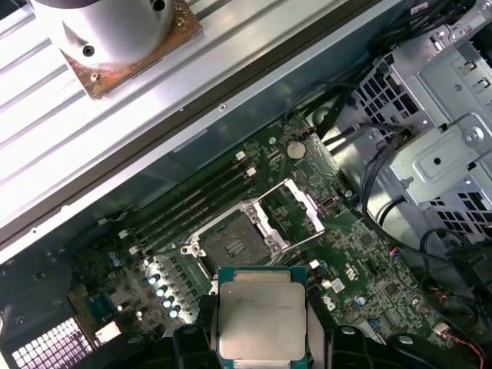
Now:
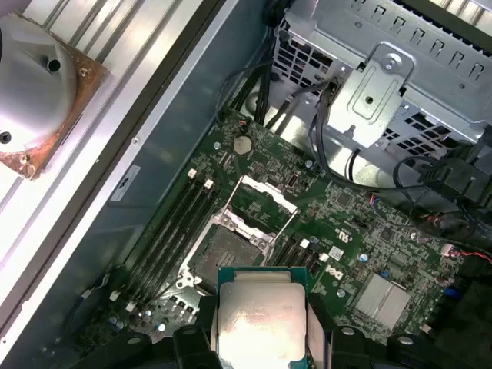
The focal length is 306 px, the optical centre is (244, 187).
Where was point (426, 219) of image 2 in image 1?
[434, 292]
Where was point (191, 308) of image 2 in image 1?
[185, 276]
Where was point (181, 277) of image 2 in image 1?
[189, 245]
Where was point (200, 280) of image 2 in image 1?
[204, 254]
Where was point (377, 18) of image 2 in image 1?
[478, 89]
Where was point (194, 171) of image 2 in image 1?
[243, 154]
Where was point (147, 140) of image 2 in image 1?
[231, 110]
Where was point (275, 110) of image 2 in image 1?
[338, 131]
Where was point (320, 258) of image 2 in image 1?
[323, 283]
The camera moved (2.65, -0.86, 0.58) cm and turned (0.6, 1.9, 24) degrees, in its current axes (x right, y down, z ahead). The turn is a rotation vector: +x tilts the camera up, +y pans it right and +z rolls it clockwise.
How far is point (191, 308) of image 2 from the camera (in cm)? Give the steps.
Match in image 1: (185, 276)
Lens distortion: small
Corrected for the turn = (185, 276) rotated by (-0.6, -1.9, -24) degrees = (217, 298)
Shift in x = 217 - 191 = 26 px
Pixels from centre = 217 - 244 = -27 px
Depth = (focal length × move right - pixels from centre × move ahead) / shift = (306 × 2.65 - (-27) × 0.58) / 26 = (810.9 - (-15.66)) / 26 = 826.56 / 26 = 31.8 cm
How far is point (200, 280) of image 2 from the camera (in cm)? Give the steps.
Match in image 1: (204, 254)
Lens distortion: small
Corrected for the turn = (204, 254) rotated by (-0.6, -1.9, -24) degrees = (225, 270)
Shift in x = 225 - 200 = 25 px
Pixels from centre = 225 - 244 = -19 px
Depth = (focal length × move right - pixels from centre × move ahead) / shift = (306 × 2.65 - (-19) × 0.58) / 25 = (810.9 - (-11.02)) / 25 = 821.92 / 25 = 32.9 cm
